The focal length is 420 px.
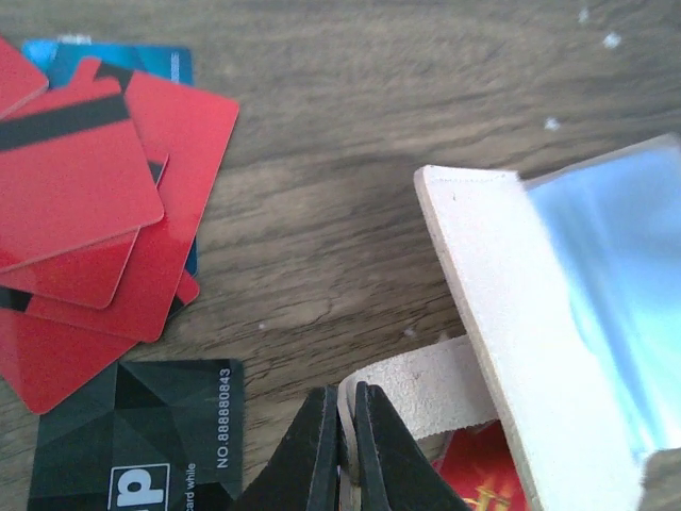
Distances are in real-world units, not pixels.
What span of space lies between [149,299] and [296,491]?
0.09 meters

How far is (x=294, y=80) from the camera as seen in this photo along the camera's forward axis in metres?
0.15

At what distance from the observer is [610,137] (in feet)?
0.58

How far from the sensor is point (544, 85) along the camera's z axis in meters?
0.18

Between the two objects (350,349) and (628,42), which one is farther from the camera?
(628,42)

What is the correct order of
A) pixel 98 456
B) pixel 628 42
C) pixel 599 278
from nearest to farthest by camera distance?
pixel 98 456 → pixel 599 278 → pixel 628 42

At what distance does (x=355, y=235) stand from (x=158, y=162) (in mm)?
69

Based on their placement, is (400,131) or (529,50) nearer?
(400,131)

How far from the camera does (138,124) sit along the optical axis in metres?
0.14

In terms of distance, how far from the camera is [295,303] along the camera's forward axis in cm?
13.3

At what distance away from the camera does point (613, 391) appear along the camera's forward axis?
13.9cm

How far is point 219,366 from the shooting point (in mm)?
124

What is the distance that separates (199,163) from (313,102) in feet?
0.16

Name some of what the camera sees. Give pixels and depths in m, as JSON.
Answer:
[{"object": "black card", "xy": [138, 437], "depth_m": 0.114}]

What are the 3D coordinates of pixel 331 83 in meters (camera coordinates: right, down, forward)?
(-0.005, -0.067, 0.158)

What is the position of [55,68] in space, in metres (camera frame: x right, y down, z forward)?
(-0.097, -0.064, 0.138)

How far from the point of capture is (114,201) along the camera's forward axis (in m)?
0.13

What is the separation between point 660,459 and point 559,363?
0.06m
